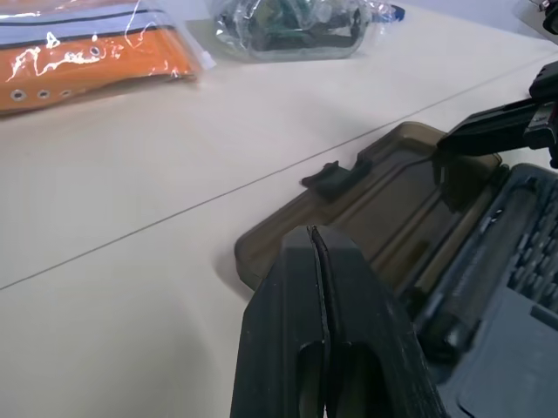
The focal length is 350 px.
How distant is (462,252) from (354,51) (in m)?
0.346

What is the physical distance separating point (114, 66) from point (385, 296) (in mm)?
324

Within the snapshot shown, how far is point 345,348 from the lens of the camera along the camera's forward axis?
57 millimetres

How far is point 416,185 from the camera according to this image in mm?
238

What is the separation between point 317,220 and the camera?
21.0 centimetres

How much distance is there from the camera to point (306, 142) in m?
0.283

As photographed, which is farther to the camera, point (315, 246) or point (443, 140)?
point (443, 140)

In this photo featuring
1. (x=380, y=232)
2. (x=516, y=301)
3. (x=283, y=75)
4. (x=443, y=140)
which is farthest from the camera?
(x=283, y=75)

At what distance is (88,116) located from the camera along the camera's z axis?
305 mm

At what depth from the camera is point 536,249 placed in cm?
18.2

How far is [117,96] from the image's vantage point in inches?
12.95

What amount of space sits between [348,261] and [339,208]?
14.9 cm

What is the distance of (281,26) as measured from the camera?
400 mm

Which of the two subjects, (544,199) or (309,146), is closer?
(544,199)

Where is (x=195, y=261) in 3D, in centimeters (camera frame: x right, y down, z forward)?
(-4.5, 2.8, 18.8)

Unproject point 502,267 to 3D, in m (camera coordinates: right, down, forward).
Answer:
(0.112, 0.029, 0.171)

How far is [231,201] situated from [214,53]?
276 millimetres

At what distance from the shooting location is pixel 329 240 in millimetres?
79

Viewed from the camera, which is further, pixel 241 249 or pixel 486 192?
pixel 486 192

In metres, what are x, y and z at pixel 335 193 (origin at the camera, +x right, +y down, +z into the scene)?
(0.037, -0.011, 0.230)

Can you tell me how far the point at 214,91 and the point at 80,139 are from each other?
136mm

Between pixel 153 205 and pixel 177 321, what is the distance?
0.087 m

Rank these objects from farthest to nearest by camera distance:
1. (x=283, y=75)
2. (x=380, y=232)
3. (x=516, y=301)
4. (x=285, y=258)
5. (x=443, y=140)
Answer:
(x=283, y=75)
(x=443, y=140)
(x=380, y=232)
(x=516, y=301)
(x=285, y=258)
